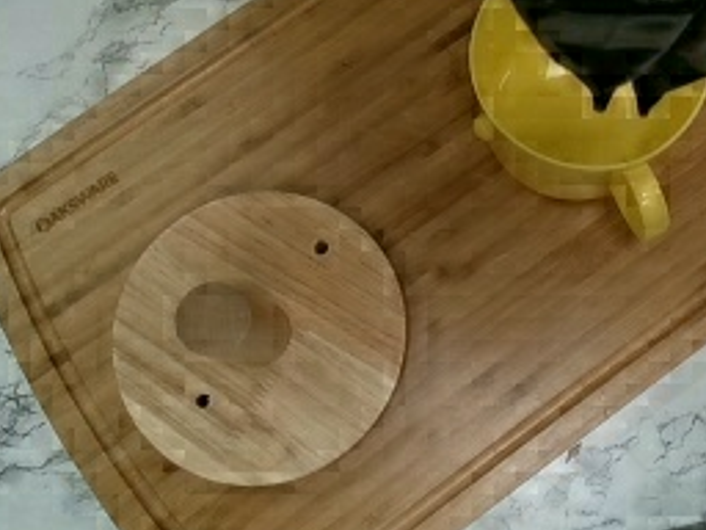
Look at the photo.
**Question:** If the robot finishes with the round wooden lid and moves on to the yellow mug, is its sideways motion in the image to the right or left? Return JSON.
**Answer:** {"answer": "right"}

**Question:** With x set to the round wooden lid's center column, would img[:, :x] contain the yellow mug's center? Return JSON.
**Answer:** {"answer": "no"}

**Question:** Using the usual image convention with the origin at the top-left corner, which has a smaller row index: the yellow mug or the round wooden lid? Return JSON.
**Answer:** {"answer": "the yellow mug"}

